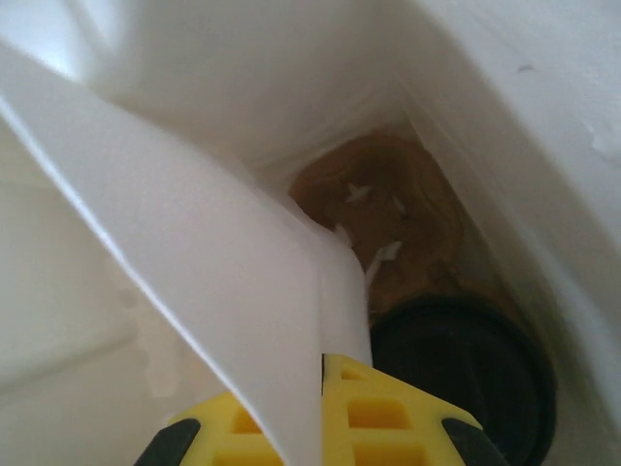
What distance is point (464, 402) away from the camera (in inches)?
6.63

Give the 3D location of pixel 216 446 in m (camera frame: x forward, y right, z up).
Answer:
(0.057, -0.014, -0.031)

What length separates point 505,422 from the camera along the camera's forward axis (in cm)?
16.1

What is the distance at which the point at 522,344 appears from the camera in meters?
0.161

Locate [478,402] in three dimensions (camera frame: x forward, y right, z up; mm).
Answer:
(166, 73, -72)

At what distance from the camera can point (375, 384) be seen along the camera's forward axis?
0.243 feet

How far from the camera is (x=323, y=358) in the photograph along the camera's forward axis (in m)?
0.087

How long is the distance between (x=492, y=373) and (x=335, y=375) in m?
0.115

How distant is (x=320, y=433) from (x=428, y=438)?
0.053 ft

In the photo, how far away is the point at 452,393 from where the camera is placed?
6.74 inches

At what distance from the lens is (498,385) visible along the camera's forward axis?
0.162 meters

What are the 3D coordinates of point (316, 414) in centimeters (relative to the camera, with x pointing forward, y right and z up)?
(6.5, 0.1, -3.0)

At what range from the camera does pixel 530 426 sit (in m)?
0.157

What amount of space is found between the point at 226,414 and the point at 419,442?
0.105 ft

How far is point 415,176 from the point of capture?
26.3cm
